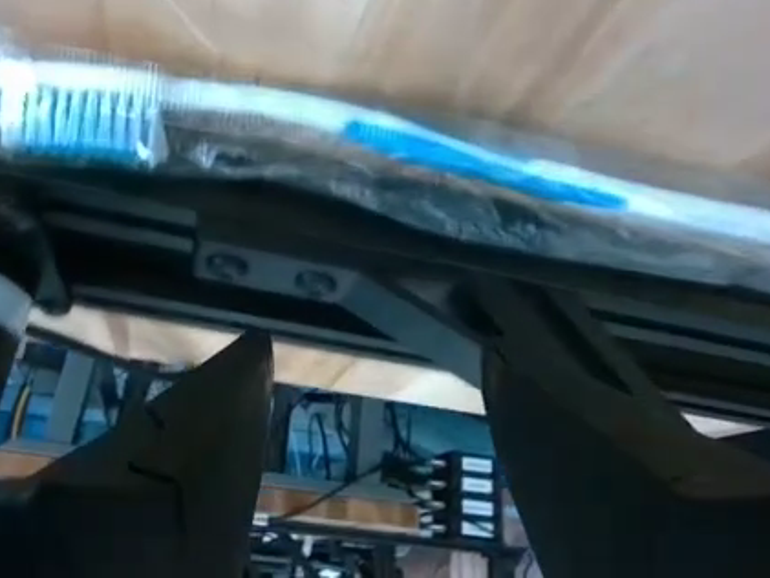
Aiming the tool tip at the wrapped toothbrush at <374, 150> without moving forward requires 0 mm left and 35 mm up.
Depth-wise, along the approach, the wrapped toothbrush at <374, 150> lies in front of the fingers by 19 mm.
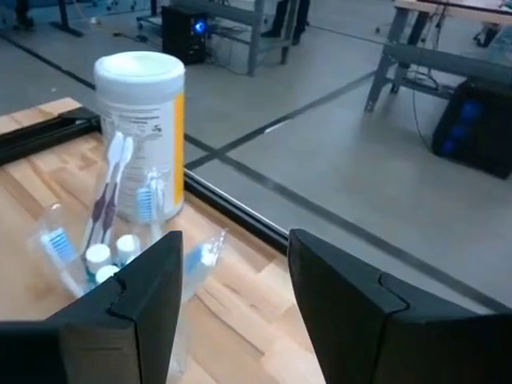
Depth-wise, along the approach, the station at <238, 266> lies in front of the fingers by 290 mm.
